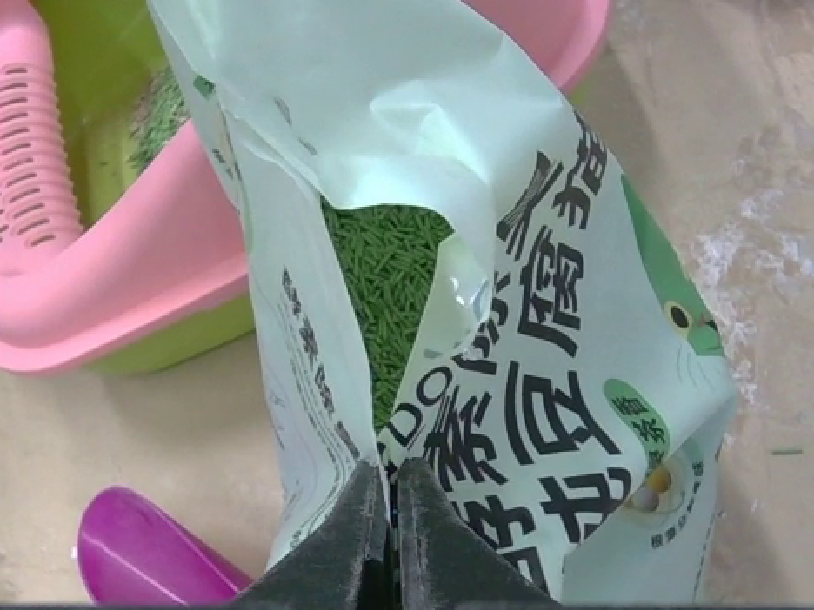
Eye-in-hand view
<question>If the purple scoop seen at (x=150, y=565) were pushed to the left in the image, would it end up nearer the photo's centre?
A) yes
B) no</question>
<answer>B</answer>
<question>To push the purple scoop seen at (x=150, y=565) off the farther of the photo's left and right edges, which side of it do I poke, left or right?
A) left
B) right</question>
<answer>A</answer>
